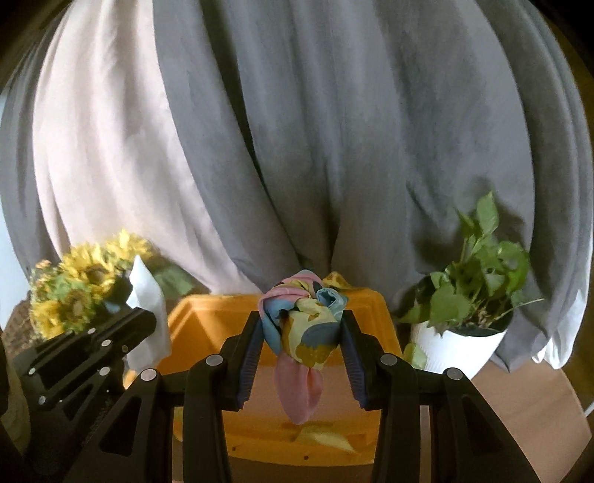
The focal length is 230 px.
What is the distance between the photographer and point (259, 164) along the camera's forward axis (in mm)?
281

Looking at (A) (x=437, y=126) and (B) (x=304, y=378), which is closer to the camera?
(B) (x=304, y=378)

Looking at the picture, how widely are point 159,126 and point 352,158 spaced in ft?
1.105

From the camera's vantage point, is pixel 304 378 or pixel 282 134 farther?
pixel 282 134

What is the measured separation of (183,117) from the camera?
0.872ft

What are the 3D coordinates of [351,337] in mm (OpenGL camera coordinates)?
(21, -34, -90)

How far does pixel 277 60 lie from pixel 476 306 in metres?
0.396

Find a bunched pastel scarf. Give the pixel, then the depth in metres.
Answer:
[304, 320], 0.104 metres

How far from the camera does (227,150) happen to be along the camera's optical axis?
255mm

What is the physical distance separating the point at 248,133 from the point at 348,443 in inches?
13.55

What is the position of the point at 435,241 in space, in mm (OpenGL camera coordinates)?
(222, 24, -333)

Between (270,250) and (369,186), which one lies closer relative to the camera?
(369,186)

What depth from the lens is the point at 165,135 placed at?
0.313 metres

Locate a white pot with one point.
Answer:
(468,320)

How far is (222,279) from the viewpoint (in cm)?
40.3

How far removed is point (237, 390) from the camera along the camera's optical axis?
6.3cm

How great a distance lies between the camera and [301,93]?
246 mm

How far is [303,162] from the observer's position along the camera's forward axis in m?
0.284

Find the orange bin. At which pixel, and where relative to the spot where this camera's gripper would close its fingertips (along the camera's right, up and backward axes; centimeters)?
(208, 320), offset (-14.4, -6.2, -19.4)

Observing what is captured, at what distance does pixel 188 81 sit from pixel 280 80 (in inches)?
5.09
